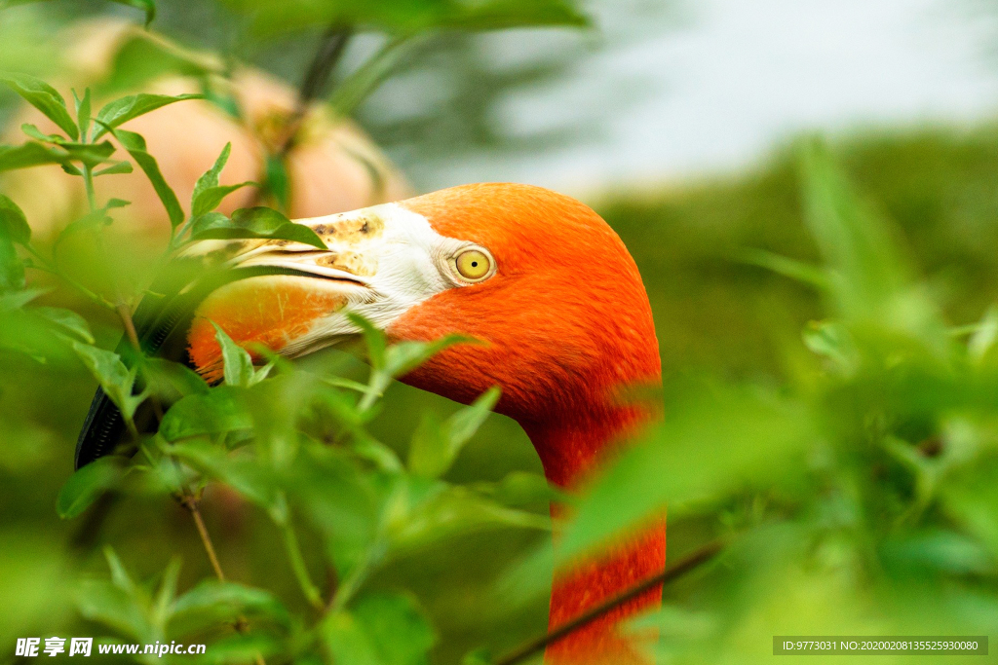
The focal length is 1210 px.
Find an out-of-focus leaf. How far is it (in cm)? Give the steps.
Location: (686, 446)
Edges: (557, 551), (805, 408)
Span in the image = √((805 - 557)² + (551 - 408)²) = 286 px
Physical span ≈ 6.0 cm
Distance from the camera = focal length × physical span / span in the image = 1210 × 6.0 / 286 = 25.4 cm
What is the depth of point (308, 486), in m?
0.279
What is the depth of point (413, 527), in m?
0.290
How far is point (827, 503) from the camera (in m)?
0.275
